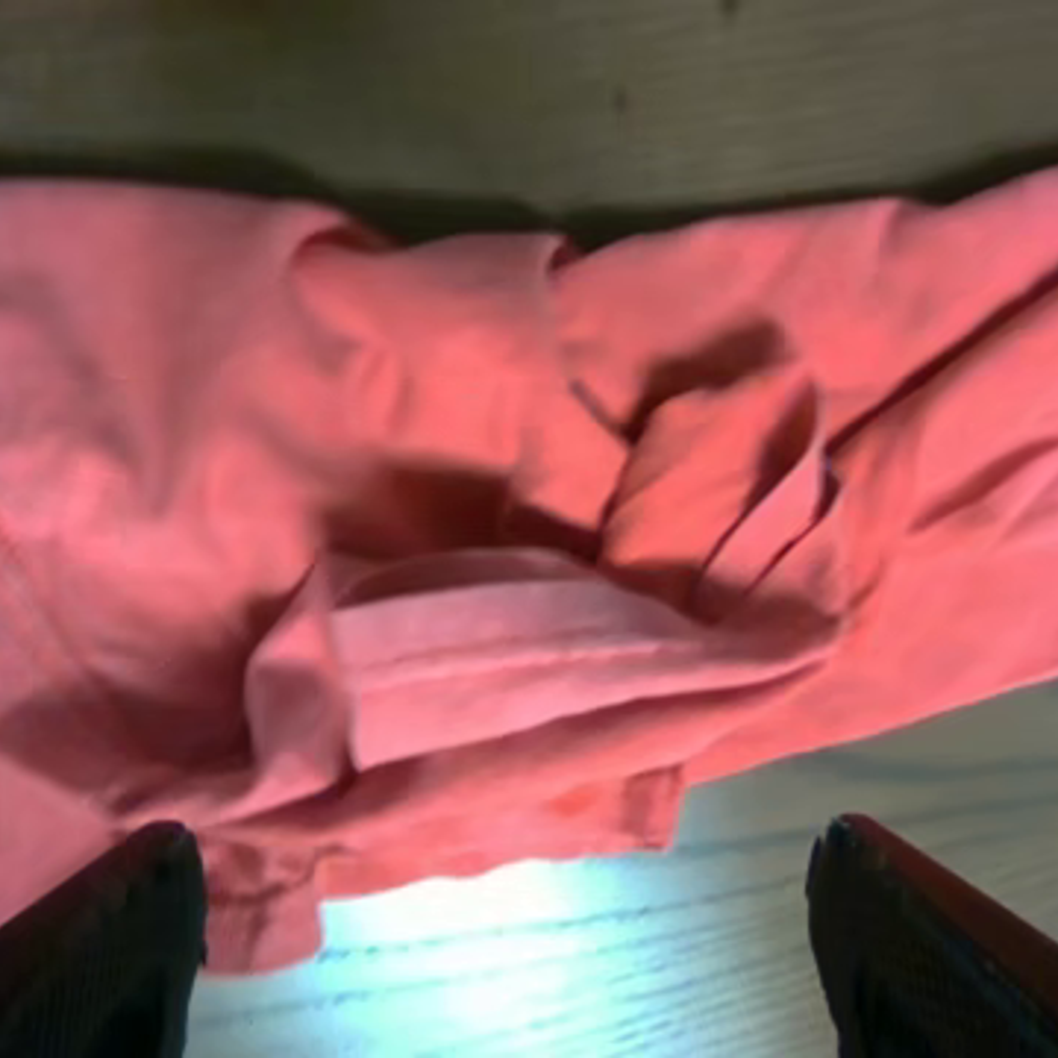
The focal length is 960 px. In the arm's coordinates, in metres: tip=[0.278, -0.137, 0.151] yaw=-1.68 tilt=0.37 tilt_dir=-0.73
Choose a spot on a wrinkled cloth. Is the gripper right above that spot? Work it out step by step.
Wrinkled cloth: pixel (433, 542)
Going straight down, the gripper lands at: (383, 598)
Offset right in the picture ≈ 0.015 m
Offset up in the picture ≈ 0.008 m
Picture right, in the arm's axes = (cos(yaw), sin(yaw)) = (cos(-1.68), sin(-1.68)) = (-0.109, -0.994)
Picture up, in the arm's axes = (-sin(yaw), cos(yaw)) = (0.994, -0.109)
Move = offset right × picture right + offset up × picture up = 0.015 × (-0.109, -0.994) + 0.008 × (0.994, -0.109) = (0.006, -0.016) m
Target = tip + move = (0.278, -0.137) + (0.006, -0.016) = (0.284, -0.153) m
Length of the move = √(0.006² + (-0.016)²) = 0.017 m
Lined up (within 0.02 m)? 0.017 < 0.02, so yes
